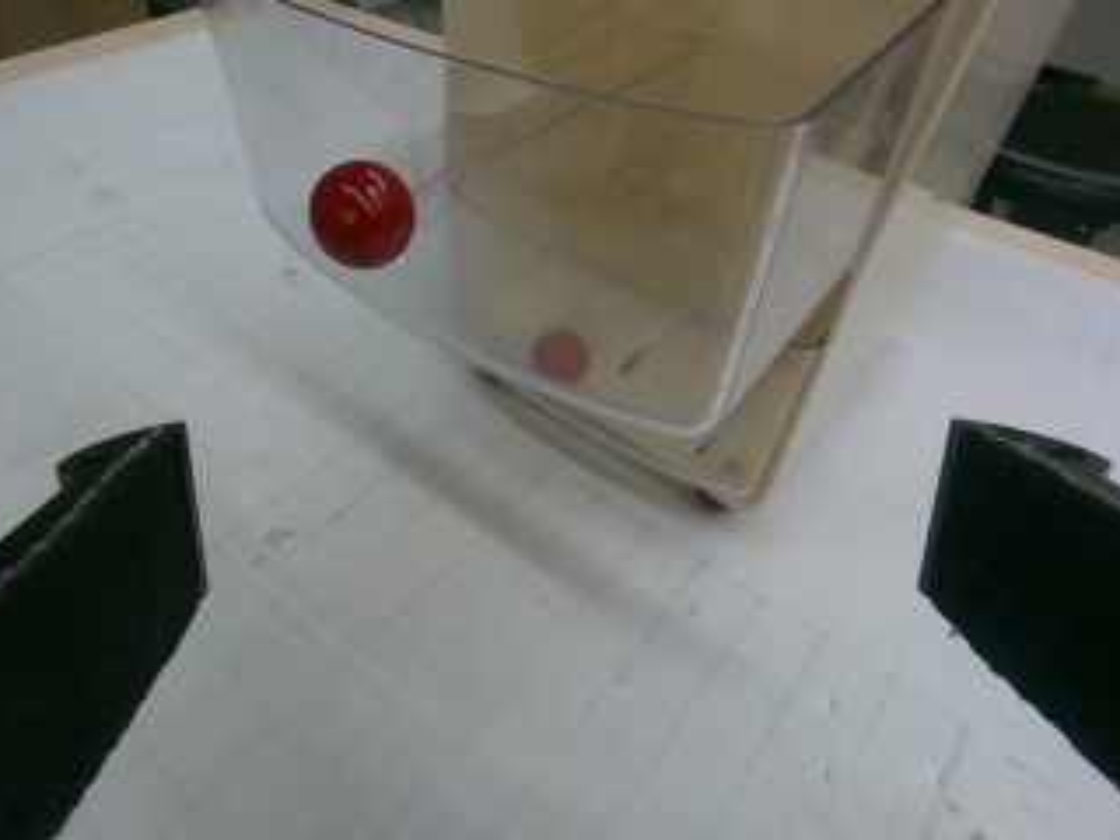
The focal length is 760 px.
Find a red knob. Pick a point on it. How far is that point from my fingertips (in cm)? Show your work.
Where the fingertips would meet: at (538, 463), depth ~ 11.2 cm
Red knob: at (362, 215), depth ~ 11.9 cm
Ahead = object depth - fingertip depth = 11.9 - 11.2 = 0.7 cm
Right of the fingertips ~ -2.7 cm
Down from the fingertips ~ -3.8 cm
Distance = sqrt(ahead**2 + right**2 + down**2) = sqrt(0.7**2 + (-2.7)**2 + (-3.8)**2) = 4.7 cm
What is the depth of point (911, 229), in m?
0.193
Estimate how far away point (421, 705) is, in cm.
19.8
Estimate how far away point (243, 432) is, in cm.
26.6
